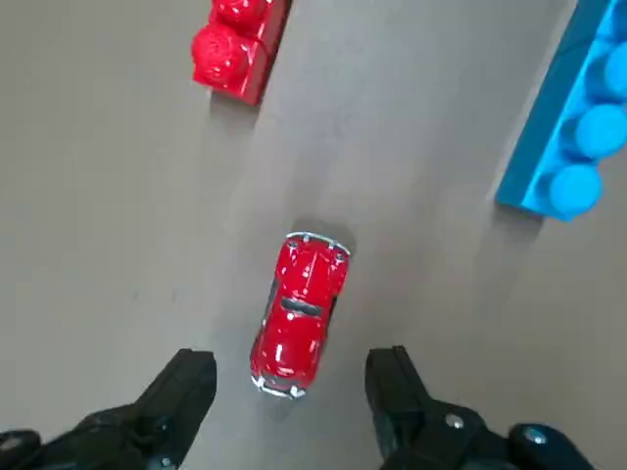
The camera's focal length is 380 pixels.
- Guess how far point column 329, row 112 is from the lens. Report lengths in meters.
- That's 0.24 meters.
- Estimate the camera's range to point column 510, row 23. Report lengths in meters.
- Depth: 0.23 meters.
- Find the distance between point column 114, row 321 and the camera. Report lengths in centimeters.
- Point column 114, row 321 sits about 27 centimeters away.
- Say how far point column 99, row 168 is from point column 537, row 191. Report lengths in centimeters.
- Roughly 28 centimeters in a straight line.
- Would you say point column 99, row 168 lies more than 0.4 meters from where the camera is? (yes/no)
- No.
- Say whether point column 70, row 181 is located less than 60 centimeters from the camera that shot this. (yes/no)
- Yes.
